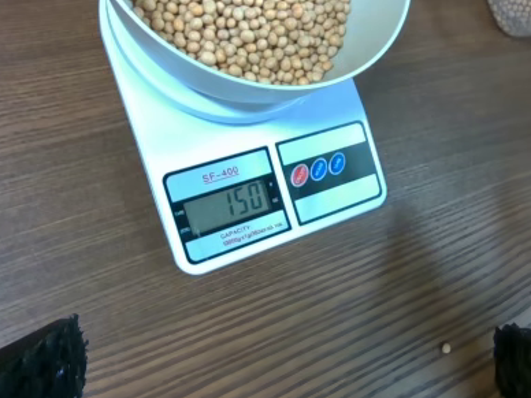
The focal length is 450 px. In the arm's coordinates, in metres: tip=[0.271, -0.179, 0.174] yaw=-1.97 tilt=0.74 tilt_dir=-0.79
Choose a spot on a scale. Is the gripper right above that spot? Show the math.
Scale: pixel (264, 174)
Going straight down, the gripper lands at: (195, 308)
Gap right in the picture ≈ 0.036 m
Gap up in the picture ≈ 0.082 m
Picture right, in the arm's axes = (cos(yaw), sin(yaw)) = (cos(-1.97), sin(-1.97)) = (-0.389, -0.921)
Picture up, in the arm's axes = (-sin(yaw), cos(yaw)) = (0.921, -0.389)
Move = gap right × picture right + gap up × picture up = 0.036 × (-0.389, -0.921) + 0.082 × (0.921, -0.389) = (0.062, -0.065) m
New position = tip + move = (0.271, -0.179) + (0.062, -0.065) = (0.333, -0.244) m
Distance to move = √(0.062² + (-0.065)²) = 0.090 m
Lined up (within 0.02 m)? 0.090 ≥ 0.02, so no
